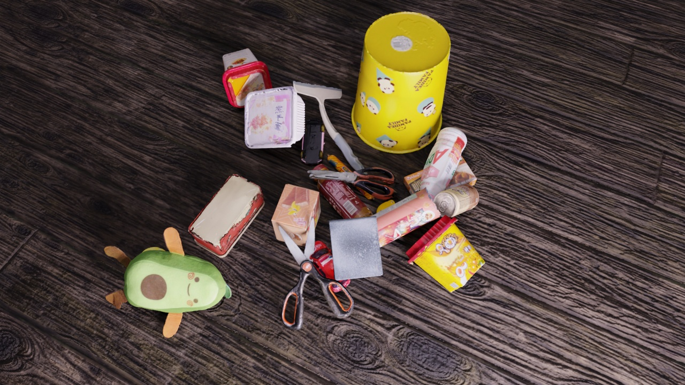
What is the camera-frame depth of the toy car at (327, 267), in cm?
103.0
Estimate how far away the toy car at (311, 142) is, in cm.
119.4
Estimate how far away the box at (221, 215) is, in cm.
107.3
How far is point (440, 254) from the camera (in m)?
0.949
